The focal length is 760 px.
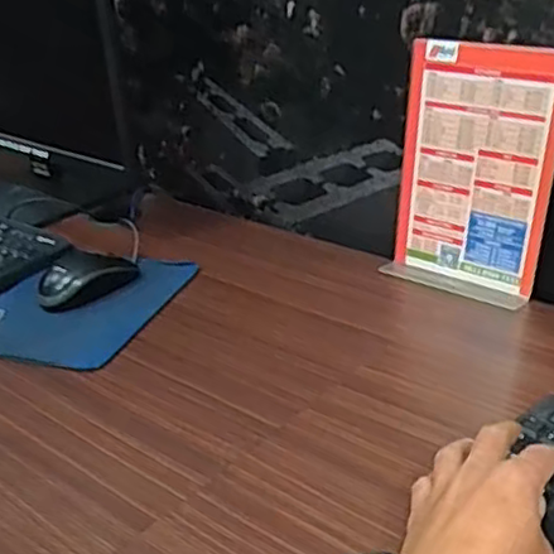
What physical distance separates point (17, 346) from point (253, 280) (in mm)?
243

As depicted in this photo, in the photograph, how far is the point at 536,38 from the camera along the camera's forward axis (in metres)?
0.66

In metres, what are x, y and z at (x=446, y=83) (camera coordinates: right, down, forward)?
(0.153, -0.169, 0.725)

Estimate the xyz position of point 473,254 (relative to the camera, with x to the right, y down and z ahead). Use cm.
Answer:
(19.0, -1.9, 74.7)

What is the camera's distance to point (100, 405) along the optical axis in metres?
0.62

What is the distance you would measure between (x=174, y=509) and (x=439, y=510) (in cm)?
19.1

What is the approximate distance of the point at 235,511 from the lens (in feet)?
1.60

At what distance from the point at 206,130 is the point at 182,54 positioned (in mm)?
88

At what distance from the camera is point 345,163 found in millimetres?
853

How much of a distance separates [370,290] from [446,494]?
38.8 cm

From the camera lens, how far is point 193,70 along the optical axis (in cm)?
95.9

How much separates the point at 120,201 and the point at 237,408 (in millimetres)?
498

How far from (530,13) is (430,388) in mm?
315

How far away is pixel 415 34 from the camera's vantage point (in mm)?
733

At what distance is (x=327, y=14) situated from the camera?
802 millimetres

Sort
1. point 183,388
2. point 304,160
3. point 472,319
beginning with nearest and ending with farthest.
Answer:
point 183,388 → point 472,319 → point 304,160

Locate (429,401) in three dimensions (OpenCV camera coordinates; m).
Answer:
(0.121, 0.100, 0.594)

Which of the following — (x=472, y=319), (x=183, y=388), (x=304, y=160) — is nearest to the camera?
(x=183, y=388)

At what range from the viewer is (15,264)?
33.44 inches

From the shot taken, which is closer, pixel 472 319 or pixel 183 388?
pixel 183 388

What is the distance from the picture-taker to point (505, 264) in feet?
2.38

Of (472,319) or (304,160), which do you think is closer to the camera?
(472,319)
